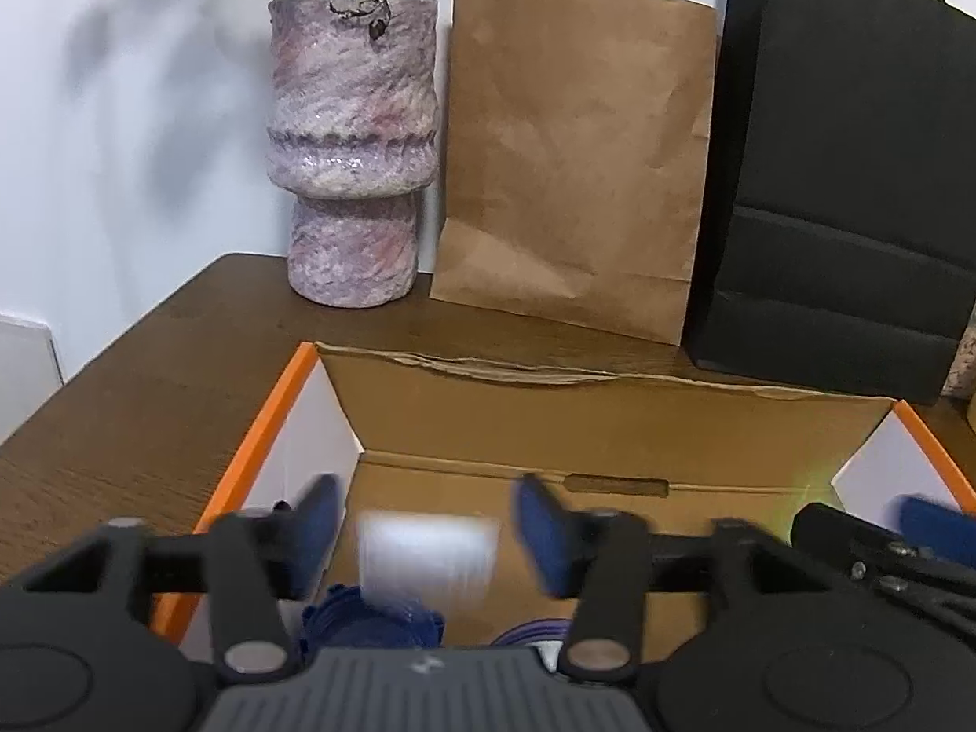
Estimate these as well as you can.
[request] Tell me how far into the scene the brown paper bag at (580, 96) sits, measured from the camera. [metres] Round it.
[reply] Looks like 0.40 metres.
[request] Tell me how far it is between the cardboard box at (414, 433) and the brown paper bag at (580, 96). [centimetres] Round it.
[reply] Just about 28 centimetres.
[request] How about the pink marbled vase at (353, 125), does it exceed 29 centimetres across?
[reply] no
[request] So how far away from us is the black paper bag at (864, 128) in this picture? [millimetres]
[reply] Around 314 millimetres.
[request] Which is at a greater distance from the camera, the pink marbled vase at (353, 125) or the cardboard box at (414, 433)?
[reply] Farther: the pink marbled vase
